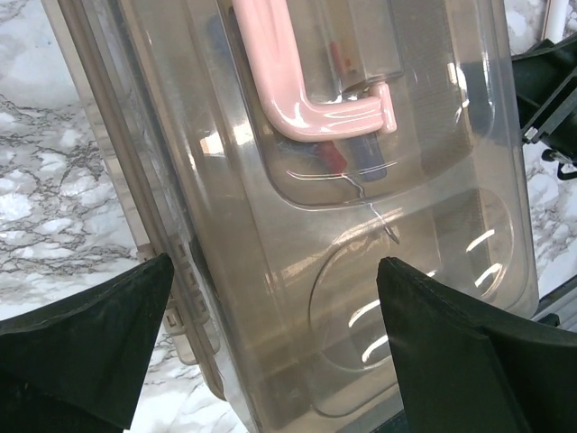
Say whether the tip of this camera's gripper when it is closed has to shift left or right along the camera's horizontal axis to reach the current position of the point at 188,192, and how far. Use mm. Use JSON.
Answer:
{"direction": "left", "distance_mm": 28}

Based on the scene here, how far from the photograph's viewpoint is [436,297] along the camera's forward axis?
9.6 centimetres

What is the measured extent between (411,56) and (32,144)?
282 millimetres

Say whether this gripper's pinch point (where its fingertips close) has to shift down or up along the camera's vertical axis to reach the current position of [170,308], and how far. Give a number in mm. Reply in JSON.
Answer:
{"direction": "down", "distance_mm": 20}

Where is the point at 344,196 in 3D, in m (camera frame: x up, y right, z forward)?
(0.010, 0.023, 0.148)

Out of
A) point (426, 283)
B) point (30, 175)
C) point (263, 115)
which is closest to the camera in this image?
point (426, 283)

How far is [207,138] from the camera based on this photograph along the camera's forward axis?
119 mm

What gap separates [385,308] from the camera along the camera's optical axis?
13.6cm

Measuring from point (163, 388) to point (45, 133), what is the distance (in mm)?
246

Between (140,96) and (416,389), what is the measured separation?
0.414ft

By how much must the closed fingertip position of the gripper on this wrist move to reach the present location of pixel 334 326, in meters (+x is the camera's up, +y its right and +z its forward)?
(-0.027, 0.025, 0.005)

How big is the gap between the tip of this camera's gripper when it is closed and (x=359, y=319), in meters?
0.047

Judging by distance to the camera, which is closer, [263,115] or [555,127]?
[263,115]

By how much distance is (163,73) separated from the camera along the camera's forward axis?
0.112 meters

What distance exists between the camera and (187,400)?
34.3cm

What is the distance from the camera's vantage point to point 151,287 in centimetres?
12.7

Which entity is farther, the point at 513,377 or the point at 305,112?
the point at 305,112

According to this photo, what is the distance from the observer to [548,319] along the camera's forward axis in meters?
0.585

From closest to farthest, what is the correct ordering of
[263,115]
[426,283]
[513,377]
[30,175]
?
[513,377], [426,283], [263,115], [30,175]

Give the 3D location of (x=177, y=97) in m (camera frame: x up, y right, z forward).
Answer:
(0.040, -0.037, 0.114)

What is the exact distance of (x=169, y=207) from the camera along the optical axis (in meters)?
0.128

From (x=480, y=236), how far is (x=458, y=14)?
0.117 metres

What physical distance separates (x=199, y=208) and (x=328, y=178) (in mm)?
53

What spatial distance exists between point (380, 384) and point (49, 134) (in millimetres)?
298

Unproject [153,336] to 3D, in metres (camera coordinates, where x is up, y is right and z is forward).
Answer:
(-0.043, -0.051, 0.130)

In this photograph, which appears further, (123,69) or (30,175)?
(30,175)

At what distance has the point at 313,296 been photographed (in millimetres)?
148
